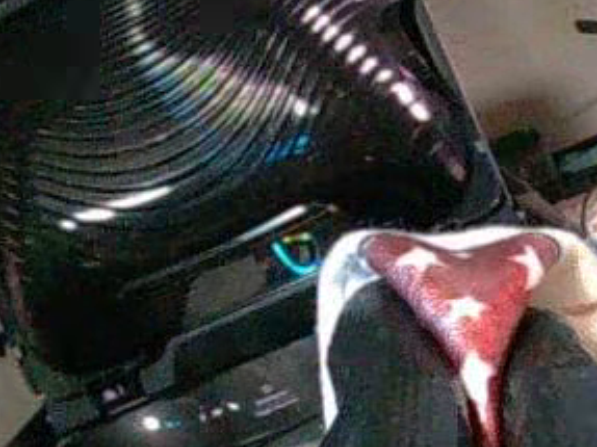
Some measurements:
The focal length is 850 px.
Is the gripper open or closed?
It's not clear from this view
Give the depth of the point at (331, 61) relative to the camera. No need to be exact.
71 cm
I need to know which is nearer the camera, the point @ (190, 163) or the point at (385, 398).
the point at (385, 398)
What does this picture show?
It shows a shiny black object with curved lines and bright reflections, and in front of it at the lower right a red piece with white stars between dark areas with a pale edge.
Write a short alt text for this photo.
A blurry close-up of a glossy black surface with curved ridges, with a white-edged shape in front of it.
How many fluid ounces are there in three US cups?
Three US cups is 24 US fluid ounces.
I'm trying to tell which is farther from the camera, the point at (562, 398) or the point at (348, 123).
the point at (348, 123)
